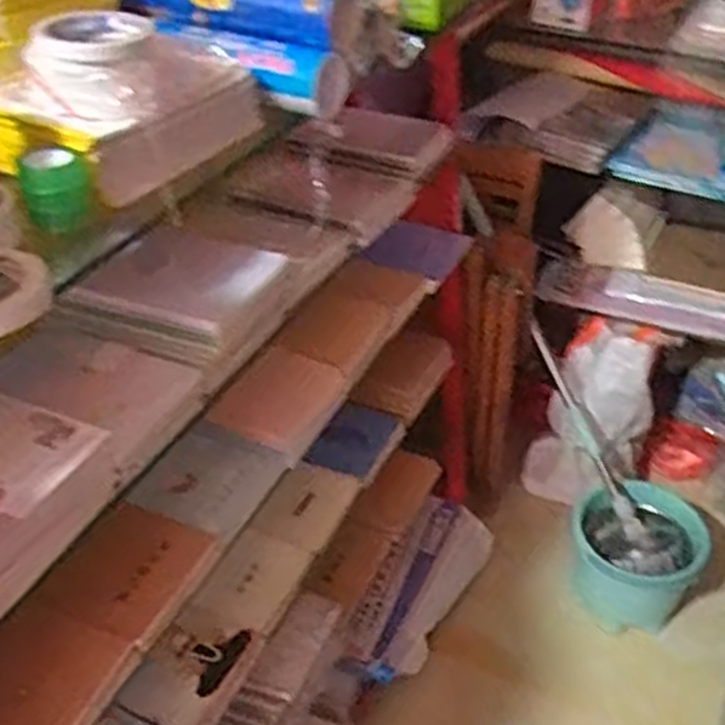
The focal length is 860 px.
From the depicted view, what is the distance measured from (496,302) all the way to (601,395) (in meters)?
0.317

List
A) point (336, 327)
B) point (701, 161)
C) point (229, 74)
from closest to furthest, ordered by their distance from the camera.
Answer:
1. point (229, 74)
2. point (336, 327)
3. point (701, 161)

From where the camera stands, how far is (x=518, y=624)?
1.591 metres

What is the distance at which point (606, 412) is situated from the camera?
1.664 m

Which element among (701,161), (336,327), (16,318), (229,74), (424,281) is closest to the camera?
(16,318)

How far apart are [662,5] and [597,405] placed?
766 millimetres

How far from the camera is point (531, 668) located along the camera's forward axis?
60.26 inches

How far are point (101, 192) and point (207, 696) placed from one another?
0.552 m

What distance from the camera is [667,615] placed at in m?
1.574

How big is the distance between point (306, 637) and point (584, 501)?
71.9cm

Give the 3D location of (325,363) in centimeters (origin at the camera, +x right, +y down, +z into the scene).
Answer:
(-4.4, 0.1, 103.9)

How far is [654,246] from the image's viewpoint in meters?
1.741

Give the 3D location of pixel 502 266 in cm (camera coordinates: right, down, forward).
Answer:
(24.0, -16.5, 147.3)

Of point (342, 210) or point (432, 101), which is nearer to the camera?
point (342, 210)

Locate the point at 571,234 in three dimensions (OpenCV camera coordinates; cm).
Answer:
(43.8, -26.7, 179.5)

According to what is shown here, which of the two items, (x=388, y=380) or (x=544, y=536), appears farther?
(x=544, y=536)

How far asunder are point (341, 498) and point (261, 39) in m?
0.611

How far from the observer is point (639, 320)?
1737 millimetres

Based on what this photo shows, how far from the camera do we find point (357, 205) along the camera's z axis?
1091 mm

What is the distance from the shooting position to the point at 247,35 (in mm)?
897

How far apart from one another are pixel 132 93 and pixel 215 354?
0.780ft

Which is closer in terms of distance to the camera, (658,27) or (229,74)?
(229,74)

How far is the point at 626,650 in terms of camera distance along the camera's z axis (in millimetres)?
1552
